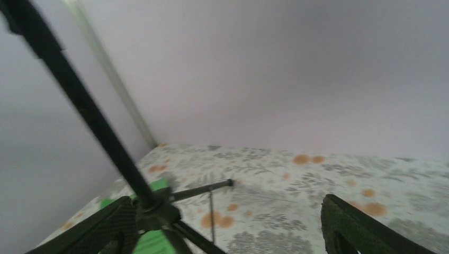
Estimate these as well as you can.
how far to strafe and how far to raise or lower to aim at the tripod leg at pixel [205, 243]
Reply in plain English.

Just 0.026 meters to the left and 0.141 meters down.

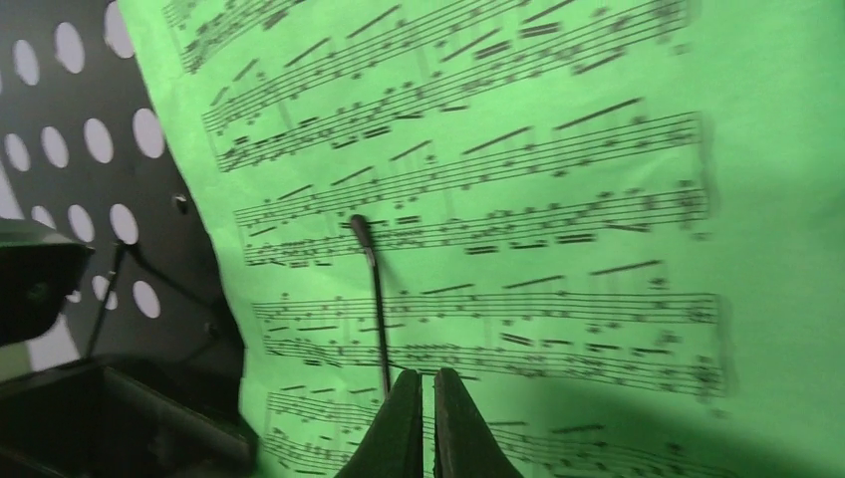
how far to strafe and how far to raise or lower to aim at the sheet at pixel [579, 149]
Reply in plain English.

Just 0.034 meters to the right and 0.048 meters up.

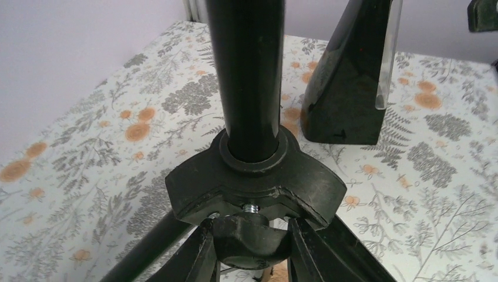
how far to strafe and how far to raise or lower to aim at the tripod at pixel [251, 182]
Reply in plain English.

Just 0.001 meters to the left and 0.019 meters up.

